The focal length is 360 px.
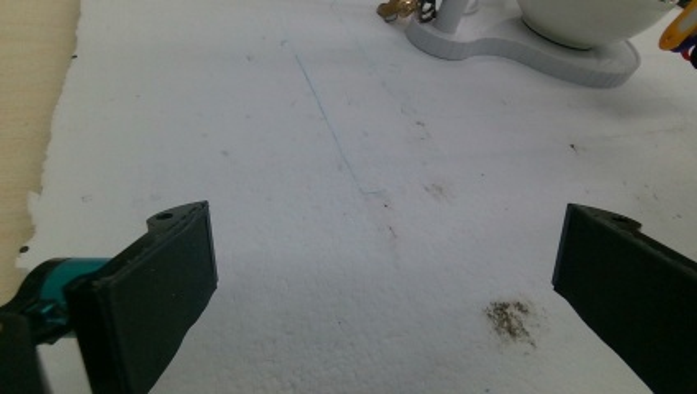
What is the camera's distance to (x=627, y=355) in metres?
0.074

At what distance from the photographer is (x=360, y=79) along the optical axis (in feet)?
0.827

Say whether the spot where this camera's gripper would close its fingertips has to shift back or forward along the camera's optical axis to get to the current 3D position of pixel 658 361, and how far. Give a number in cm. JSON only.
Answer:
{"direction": "back", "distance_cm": 4.7}

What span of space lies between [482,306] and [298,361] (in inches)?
3.34

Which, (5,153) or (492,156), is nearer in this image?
(5,153)

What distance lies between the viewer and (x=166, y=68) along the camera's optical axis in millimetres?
218

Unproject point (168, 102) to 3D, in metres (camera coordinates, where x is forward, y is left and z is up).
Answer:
(0.200, 0.102, 0.053)

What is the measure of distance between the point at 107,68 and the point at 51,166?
0.078m

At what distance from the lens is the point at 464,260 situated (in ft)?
0.570

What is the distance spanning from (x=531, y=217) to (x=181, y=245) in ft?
0.614

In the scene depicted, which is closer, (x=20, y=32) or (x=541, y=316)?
(x=541, y=316)

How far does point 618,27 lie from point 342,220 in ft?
0.964

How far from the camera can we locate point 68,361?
10.0cm

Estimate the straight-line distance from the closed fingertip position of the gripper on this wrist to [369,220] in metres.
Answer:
0.064

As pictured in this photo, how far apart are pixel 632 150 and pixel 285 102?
0.848ft

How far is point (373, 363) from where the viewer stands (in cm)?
13.6

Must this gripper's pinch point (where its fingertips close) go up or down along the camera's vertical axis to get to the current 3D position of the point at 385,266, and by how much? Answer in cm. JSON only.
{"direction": "down", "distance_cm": 2.4}

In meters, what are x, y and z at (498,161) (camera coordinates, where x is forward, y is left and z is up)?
(0.226, -0.095, 0.023)

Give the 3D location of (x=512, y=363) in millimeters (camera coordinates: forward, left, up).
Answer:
(146, -67, -69)

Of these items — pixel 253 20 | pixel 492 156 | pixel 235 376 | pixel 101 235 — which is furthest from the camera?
pixel 253 20

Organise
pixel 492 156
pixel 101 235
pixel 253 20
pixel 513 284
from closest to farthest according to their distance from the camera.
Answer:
pixel 101 235 < pixel 513 284 < pixel 492 156 < pixel 253 20

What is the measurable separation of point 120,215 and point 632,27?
0.386m

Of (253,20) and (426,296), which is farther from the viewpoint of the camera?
(253,20)

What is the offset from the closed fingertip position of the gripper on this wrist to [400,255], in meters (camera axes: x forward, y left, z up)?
(0.055, -0.015, -0.020)

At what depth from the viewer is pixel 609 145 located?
26.5 cm

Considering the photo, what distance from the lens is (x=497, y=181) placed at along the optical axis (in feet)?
0.702

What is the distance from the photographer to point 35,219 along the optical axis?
0.145 metres
